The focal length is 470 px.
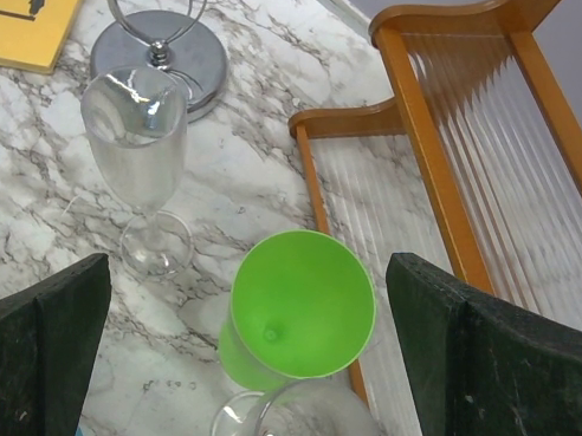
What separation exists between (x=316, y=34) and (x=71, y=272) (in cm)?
52.3

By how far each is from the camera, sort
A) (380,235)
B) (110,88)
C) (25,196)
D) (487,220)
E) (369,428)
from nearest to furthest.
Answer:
(369,428) → (110,88) → (25,196) → (380,235) → (487,220)

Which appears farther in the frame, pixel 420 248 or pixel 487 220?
pixel 487 220

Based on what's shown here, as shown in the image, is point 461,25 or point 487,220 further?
point 487,220

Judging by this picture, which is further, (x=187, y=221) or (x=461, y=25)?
(x=187, y=221)

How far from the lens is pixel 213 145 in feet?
1.574

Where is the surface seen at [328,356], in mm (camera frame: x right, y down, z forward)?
(22, 83, 285)

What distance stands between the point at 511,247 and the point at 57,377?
0.492m

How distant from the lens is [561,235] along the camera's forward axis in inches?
20.36

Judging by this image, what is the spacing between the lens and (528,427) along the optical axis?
0.243 feet

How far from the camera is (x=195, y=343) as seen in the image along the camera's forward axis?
398 mm

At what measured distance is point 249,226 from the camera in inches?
17.81

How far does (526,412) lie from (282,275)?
0.791ft

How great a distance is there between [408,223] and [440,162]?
0.550ft

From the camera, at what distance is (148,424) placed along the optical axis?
366 millimetres

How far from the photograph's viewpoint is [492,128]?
52.6 cm

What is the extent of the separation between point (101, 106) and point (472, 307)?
0.211 meters

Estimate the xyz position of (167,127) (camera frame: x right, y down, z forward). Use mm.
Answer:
(-68, -50, 253)

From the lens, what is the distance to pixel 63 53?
19.16 inches

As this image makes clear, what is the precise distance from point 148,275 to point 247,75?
10.10 inches

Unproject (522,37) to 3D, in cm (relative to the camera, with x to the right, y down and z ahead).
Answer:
(19.8, -15.6, 40.1)

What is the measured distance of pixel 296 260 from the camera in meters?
0.297

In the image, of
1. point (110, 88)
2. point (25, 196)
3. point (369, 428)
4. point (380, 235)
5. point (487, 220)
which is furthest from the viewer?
point (487, 220)
